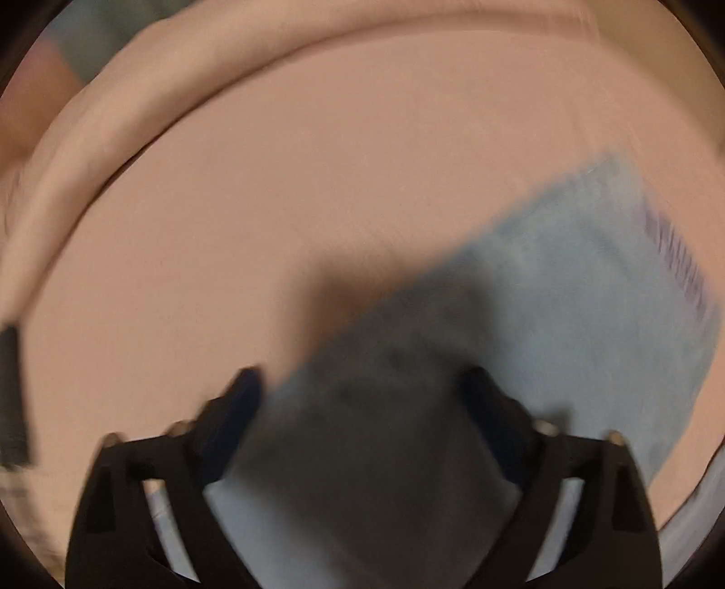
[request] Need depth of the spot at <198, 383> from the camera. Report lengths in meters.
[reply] 0.106m
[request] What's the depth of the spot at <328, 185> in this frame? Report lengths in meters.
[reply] 0.124m
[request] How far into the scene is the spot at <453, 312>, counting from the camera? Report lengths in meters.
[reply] 0.098m
